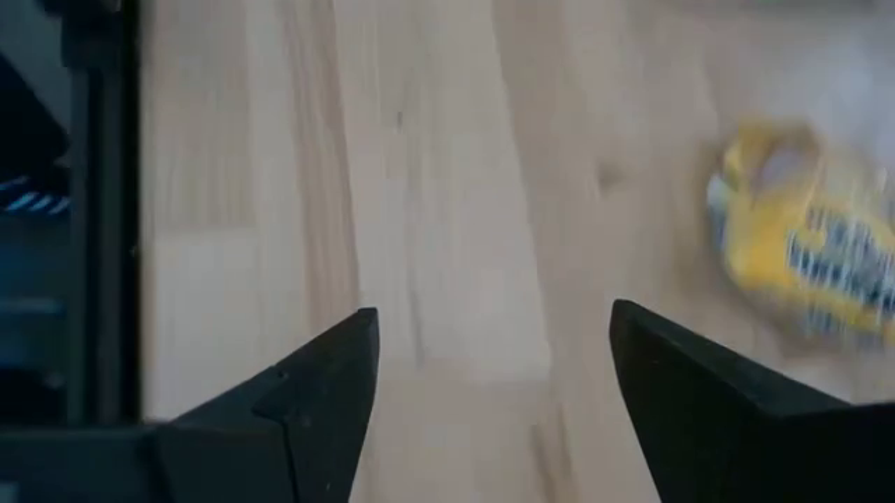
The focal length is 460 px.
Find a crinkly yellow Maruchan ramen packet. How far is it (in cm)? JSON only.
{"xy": [800, 197], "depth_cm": 23.6}
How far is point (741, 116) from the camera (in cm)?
28.8
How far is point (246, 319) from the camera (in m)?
0.20
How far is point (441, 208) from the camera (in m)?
0.23
